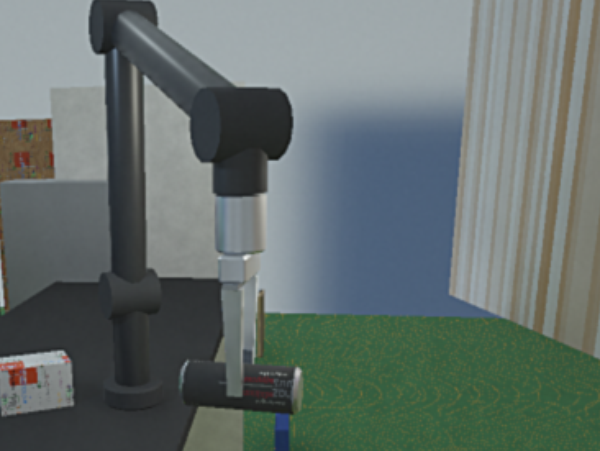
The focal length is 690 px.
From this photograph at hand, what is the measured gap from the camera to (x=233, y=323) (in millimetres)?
726

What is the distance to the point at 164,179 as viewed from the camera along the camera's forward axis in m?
2.100

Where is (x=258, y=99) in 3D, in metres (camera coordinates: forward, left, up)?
(0.725, 0.045, 0.127)

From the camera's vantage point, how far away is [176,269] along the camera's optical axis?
2136mm

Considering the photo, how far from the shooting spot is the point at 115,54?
1.010m

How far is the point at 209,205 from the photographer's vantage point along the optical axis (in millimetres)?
2112

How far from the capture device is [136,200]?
1051 millimetres

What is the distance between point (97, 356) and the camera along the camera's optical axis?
4.399ft

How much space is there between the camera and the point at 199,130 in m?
0.737

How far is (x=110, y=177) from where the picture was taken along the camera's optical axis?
1046 millimetres
